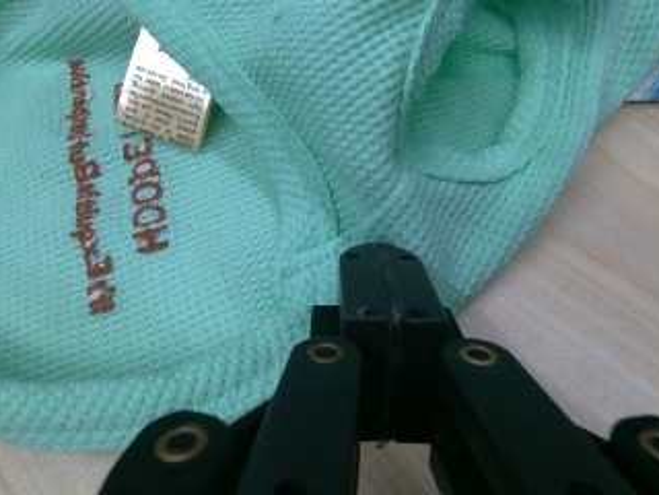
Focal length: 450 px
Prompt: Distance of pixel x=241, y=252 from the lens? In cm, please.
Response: 10.3

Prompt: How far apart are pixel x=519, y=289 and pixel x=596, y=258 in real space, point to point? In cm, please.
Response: 2.2

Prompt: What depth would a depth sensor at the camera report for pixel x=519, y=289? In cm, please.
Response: 11.3

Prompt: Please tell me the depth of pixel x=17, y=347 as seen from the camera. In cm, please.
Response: 9.7

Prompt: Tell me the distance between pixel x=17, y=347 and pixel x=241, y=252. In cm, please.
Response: 5.2

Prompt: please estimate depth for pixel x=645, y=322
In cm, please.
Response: 10.7

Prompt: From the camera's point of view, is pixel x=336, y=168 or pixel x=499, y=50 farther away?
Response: pixel x=499, y=50

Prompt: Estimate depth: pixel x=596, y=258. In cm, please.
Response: 11.5

